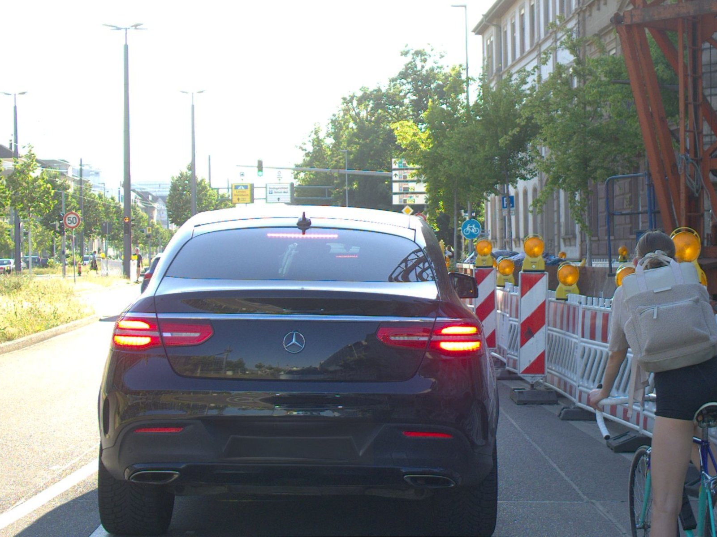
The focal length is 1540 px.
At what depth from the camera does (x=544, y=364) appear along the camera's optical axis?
15.4 m

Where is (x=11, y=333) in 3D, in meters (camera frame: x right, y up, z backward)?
(-5.22, -0.98, -23.14)

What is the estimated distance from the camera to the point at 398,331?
7.06 meters

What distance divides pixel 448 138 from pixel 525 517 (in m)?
45.7

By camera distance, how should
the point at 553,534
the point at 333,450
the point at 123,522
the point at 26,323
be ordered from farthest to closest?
the point at 26,323
the point at 553,534
the point at 123,522
the point at 333,450

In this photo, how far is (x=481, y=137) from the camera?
144 feet

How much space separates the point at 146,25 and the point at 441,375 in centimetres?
6800

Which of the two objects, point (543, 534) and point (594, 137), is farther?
point (594, 137)

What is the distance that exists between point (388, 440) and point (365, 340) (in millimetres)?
459

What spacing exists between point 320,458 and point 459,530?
2.80ft

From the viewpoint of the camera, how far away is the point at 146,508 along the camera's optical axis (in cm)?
755

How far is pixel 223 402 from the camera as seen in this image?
6.98 meters

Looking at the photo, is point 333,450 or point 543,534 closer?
point 333,450

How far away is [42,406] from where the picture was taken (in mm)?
14472

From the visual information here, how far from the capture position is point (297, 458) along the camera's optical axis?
6.98 m

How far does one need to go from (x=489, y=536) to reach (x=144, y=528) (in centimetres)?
173

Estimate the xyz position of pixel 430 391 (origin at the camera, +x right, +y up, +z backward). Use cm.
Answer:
(33, -56, -703)

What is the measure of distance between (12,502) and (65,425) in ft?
13.0

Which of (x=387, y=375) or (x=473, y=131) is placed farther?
(x=473, y=131)

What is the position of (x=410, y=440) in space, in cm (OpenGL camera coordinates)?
(23, -77, -695)

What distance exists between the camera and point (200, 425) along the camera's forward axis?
22.9 feet

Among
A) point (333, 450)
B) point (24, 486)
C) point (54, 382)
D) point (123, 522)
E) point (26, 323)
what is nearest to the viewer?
point (333, 450)

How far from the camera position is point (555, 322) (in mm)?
15340
